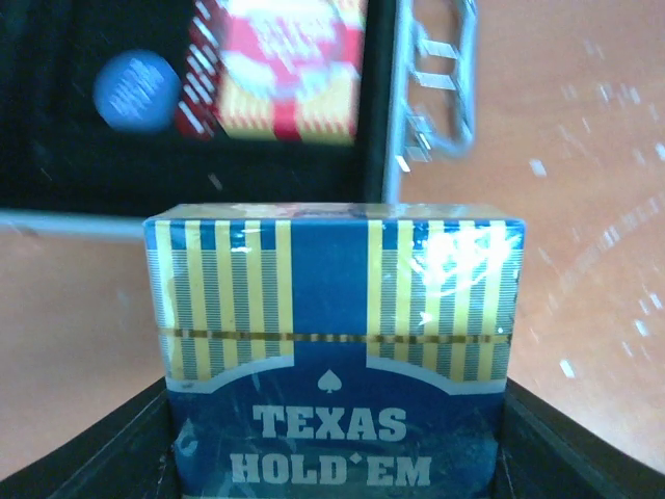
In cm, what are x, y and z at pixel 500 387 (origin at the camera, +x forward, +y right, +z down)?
(7.4, 3.1, 2.5)

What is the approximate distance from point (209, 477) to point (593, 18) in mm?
282

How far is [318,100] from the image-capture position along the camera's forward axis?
19.3 cm

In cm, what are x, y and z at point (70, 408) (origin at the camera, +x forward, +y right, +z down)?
(20.7, -13.3, 8.1)

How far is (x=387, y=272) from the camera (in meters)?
0.068

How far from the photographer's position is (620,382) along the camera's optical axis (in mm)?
192

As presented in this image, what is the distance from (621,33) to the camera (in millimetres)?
220

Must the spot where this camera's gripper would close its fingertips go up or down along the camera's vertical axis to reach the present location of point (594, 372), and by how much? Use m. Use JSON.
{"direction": "down", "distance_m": 0.024}

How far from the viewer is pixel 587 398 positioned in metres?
0.192

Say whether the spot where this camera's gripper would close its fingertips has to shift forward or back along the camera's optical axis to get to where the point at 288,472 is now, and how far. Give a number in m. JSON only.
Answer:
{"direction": "back", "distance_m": 0.017}

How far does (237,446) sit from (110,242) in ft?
0.592

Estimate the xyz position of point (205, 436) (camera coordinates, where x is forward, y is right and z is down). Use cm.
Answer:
(7.7, -2.3, 3.5)

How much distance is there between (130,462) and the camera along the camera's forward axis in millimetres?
64

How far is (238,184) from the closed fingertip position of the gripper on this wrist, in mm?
144

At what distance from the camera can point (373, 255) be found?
0.220 ft

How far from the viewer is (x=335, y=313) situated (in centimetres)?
7.0

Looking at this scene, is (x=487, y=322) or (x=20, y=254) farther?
(x=20, y=254)

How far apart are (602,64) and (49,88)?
0.299 metres

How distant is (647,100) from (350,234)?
0.234 m

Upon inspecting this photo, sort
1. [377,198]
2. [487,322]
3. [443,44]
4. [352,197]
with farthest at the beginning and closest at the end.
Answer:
[443,44] → [352,197] → [377,198] → [487,322]

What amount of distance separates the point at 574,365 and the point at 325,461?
0.551ft

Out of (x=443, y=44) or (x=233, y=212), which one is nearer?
(x=233, y=212)

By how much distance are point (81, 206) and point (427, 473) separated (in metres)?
0.206

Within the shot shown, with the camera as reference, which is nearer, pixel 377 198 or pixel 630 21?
pixel 377 198

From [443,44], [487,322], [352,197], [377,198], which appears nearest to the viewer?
[487,322]

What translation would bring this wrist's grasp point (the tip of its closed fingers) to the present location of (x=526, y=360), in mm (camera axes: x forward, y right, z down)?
(101, 95, 18)

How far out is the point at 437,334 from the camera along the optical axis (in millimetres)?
70
